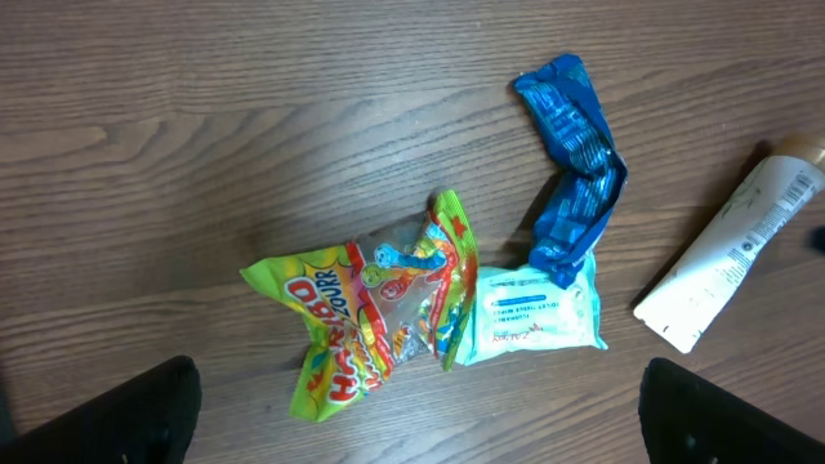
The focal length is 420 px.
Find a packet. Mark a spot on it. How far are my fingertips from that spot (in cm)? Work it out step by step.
Where the fingertips would meet: at (410, 381), depth ≈ 9.5 cm
Packet: at (534, 315), depth ≈ 33.2 cm
Forward = object depth - fingertip depth = 33.2 - 9.5 = 23.7 cm
Right of the fingertips ≈ 9.6 cm
Down from the fingertips ≈ 3.1 cm
Distance = √(forward² + right² + down²) = √(23.7² + 9.6² + 3.1²) = 25.8 cm
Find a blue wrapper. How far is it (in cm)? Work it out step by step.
Position in the image: (557, 92)
Edges: (564, 56), (582, 264)
Apparent size = √((582 - 564)² + (264 - 56)²) = 209 px
True size ≈ 16.5 cm
Depth = focal length · true size / apparent size = 420 · 16.5 / 209 = 33.2 cm
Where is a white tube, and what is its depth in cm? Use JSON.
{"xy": [679, 307], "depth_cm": 37.1}
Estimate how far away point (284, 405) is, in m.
0.336
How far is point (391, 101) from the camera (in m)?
0.322
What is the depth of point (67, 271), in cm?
29.3
